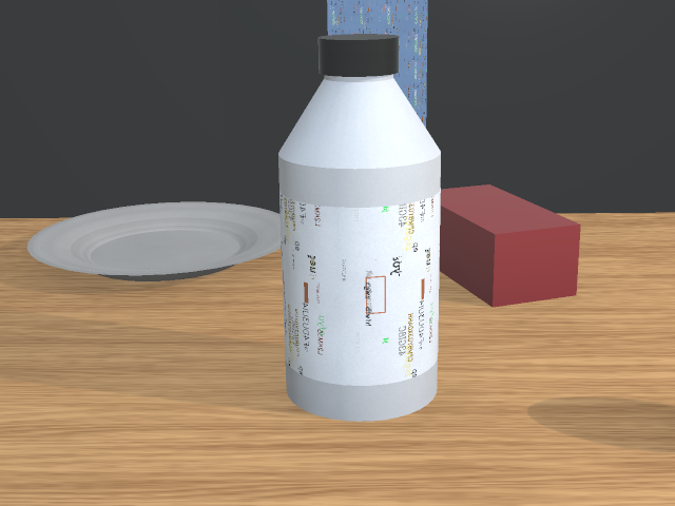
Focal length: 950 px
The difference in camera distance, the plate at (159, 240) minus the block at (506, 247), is 11.8 cm.
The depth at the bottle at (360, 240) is 34.3 cm.
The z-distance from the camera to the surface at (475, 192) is 55.5 cm.
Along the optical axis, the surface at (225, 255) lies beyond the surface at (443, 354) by 13.6 cm.
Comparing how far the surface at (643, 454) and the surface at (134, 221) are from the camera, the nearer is the surface at (643, 454).
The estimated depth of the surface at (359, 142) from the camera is 33.8 cm.
